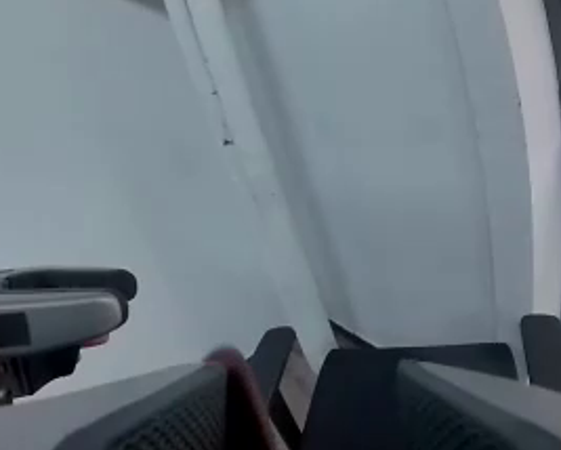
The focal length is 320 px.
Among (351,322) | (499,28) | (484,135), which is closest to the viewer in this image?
(499,28)

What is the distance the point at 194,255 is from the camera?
134.2 centimetres

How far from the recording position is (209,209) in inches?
52.86

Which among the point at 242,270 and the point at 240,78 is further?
the point at 242,270

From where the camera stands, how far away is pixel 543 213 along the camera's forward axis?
0.52 metres

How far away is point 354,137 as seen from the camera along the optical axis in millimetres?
827

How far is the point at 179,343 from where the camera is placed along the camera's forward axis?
1.37 metres

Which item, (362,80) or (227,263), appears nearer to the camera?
(362,80)

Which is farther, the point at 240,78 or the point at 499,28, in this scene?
the point at 240,78

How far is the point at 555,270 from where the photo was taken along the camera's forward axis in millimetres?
623

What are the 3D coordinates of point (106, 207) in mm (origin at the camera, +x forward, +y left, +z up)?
(1149, 668, 64)

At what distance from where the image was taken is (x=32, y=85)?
948 mm

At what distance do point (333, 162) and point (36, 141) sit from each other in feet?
3.46

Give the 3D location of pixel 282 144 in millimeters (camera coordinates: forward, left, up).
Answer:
(1138, -6, 295)

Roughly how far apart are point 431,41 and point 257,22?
639 mm

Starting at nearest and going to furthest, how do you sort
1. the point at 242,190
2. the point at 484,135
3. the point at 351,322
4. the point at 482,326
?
the point at 484,135
the point at 482,326
the point at 242,190
the point at 351,322

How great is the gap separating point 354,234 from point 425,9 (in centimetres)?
71.5

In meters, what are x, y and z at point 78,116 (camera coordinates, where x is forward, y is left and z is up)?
(1.048, 0.752, 0.391)

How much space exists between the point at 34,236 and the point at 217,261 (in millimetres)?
736

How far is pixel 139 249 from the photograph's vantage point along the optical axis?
1231 mm

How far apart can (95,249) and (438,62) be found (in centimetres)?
126.1

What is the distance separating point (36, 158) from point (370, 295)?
1322 mm

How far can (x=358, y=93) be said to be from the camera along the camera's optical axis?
2.416 ft
